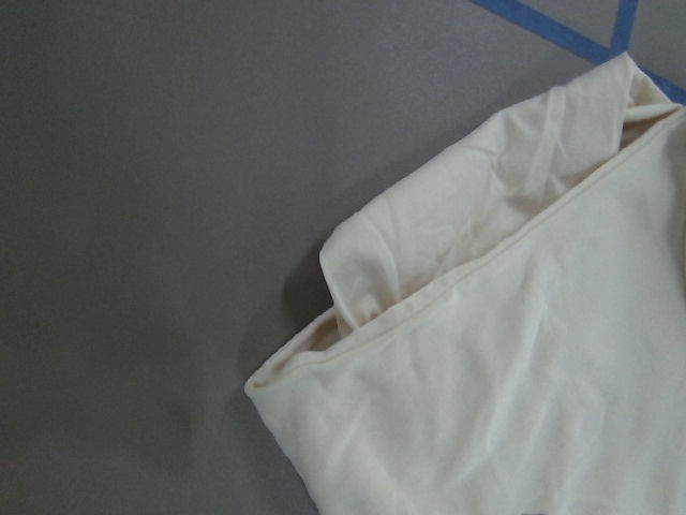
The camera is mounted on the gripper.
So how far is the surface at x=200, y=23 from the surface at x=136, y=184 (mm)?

60 millimeters

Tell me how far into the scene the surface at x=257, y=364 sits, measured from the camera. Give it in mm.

176 millimeters

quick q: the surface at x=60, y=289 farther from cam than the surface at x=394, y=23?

No

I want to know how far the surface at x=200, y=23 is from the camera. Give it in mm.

172 millimeters

